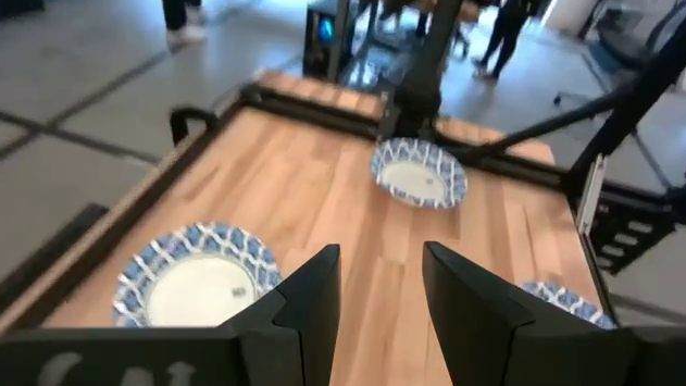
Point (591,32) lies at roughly 4.61 meters from the camera.
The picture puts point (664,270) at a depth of 1.85 meters.
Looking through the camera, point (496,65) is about 3.31 meters away.
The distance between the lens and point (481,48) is 3.80 meters.
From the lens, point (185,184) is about 0.60 meters away.
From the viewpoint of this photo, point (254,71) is 2.80 meters away.
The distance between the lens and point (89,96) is 2.25 meters.
